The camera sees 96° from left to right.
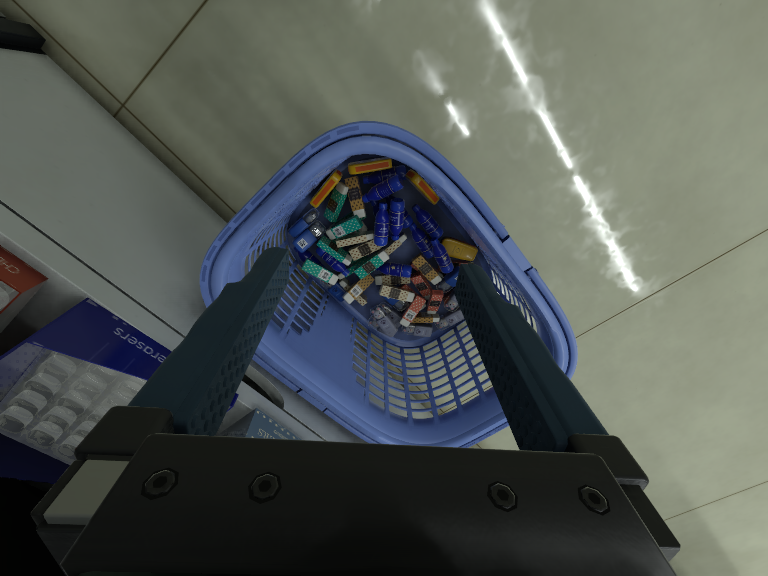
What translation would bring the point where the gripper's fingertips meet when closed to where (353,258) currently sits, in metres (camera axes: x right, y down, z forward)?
(-0.046, -0.041, 0.408)

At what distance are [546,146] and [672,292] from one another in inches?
15.53

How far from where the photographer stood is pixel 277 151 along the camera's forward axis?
52.2 centimetres

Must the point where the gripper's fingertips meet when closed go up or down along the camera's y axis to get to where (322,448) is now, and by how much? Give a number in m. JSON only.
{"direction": "down", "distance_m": 0.035}

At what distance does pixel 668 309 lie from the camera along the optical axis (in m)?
0.675

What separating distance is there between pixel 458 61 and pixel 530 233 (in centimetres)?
28.9

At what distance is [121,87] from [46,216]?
265mm

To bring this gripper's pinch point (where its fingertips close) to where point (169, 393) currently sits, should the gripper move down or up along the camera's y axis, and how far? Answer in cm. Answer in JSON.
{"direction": "down", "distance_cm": 3.2}

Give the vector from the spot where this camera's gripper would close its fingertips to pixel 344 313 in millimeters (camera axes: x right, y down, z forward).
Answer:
(-67, 54, 459)

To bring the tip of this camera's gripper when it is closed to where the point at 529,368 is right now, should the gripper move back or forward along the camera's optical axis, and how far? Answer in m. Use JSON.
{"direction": "back", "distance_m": 0.068}

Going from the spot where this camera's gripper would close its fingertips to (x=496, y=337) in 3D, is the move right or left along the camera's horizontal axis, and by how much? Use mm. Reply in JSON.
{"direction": "right", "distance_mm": 43}

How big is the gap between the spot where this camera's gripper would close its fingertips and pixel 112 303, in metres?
0.296

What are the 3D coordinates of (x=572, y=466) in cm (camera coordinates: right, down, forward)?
(3.3, 3.1, 6.1)

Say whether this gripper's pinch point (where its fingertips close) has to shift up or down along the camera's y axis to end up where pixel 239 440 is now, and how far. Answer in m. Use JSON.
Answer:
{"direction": "down", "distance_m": 0.034}

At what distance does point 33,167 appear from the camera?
34.2cm

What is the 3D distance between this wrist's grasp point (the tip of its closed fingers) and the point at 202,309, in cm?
32.4

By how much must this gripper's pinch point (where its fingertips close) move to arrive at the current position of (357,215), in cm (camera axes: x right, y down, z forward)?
(-3.6, -10.4, 37.0)

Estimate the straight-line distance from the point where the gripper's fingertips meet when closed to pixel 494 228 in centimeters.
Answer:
22.5

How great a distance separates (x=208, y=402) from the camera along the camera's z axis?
8.4cm

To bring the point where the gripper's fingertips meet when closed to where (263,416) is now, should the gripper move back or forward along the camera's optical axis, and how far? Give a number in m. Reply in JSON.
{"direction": "forward", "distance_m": 0.215}
